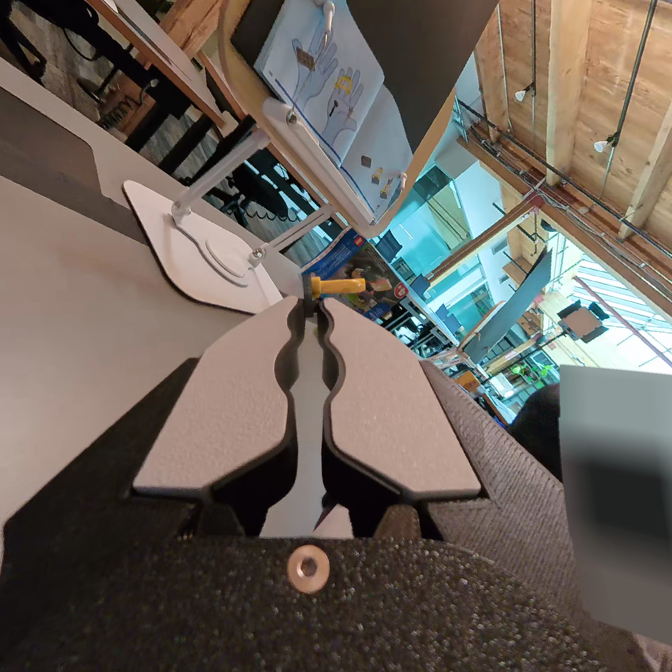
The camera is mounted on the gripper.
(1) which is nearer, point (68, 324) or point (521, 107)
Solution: point (68, 324)
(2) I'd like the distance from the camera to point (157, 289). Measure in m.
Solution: approx. 0.287 m
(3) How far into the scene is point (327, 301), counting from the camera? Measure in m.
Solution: approx. 0.122 m
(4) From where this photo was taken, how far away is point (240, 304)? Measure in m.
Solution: approx. 0.390 m
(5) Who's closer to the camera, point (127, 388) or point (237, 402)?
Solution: point (237, 402)
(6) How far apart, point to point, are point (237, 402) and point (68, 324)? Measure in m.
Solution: approx. 0.180 m
